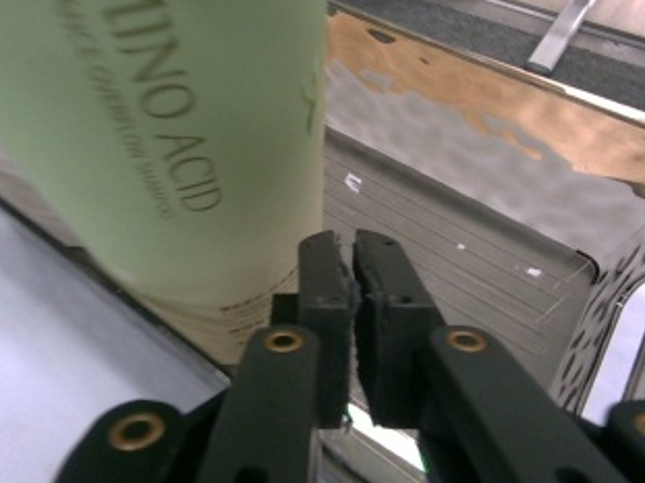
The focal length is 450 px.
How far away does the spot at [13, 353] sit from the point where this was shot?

about 19.1 centimeters

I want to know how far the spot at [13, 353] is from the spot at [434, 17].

about 148.0 centimeters

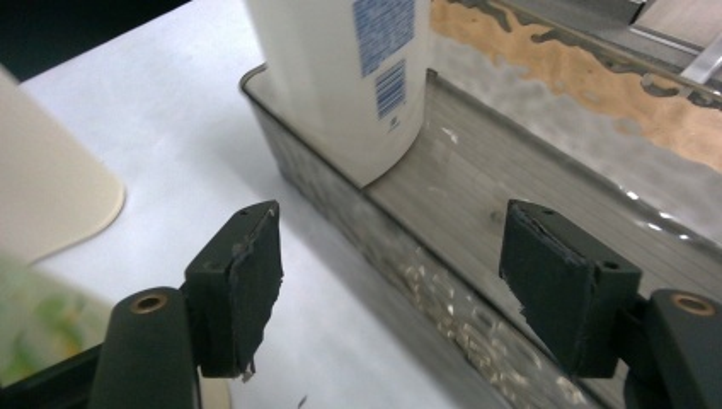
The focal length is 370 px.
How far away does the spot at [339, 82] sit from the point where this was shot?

about 16.7 centimeters

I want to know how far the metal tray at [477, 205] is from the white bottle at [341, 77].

about 11.8 centimeters

